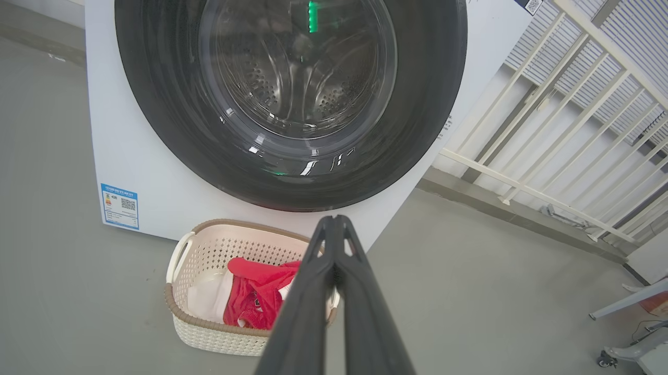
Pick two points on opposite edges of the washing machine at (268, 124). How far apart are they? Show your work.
Physical span ≈ 64.1 cm
Opposite edges: (91, 124), (458, 124)
Span in pixels = 458 − 91 = 367 px
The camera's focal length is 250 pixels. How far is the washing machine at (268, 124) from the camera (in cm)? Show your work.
Distance = focal length × physical span ÷ span in pixels = 250 × 64.1 ÷ 367 = 43.7 cm
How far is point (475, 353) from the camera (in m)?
0.769
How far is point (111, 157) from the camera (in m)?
0.454
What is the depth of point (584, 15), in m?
1.077
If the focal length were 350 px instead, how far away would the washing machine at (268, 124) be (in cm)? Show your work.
Distance = focal length × physical span ÷ span in pixels = 350 × 64.1 ÷ 367 = 61.1 cm
